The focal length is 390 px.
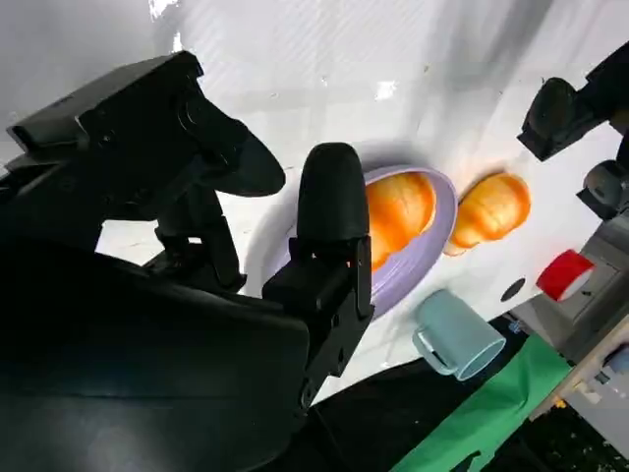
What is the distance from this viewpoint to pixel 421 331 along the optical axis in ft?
1.683

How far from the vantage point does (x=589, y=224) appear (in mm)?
669

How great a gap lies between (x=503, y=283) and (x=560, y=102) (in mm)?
457

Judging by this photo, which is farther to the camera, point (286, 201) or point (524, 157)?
point (524, 157)

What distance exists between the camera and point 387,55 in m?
0.238

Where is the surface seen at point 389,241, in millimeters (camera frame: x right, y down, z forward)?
(56, 1, 287)

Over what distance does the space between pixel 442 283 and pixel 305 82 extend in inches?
14.38

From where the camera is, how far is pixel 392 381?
981 millimetres

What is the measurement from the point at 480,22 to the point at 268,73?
0.519 ft

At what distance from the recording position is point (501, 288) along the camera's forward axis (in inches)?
25.40

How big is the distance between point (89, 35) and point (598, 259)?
8.278ft

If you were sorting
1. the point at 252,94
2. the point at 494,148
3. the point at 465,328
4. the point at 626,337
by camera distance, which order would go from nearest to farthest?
the point at 252,94 < the point at 494,148 < the point at 465,328 < the point at 626,337

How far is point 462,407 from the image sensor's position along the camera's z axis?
967mm

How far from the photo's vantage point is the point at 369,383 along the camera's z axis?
963mm

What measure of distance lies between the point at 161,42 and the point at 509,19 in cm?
24.0

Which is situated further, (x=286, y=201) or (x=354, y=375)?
(x=354, y=375)

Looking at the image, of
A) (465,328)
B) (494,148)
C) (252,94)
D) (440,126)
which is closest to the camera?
(252,94)

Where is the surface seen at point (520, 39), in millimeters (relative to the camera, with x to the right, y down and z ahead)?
(157, -153, 290)

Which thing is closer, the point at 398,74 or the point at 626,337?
the point at 398,74

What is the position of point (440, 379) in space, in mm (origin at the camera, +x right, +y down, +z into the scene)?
(329, 364, 1002)

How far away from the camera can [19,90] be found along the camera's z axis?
158 millimetres

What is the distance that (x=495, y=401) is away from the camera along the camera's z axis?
3.318 ft

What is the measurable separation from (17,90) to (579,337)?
8.394ft
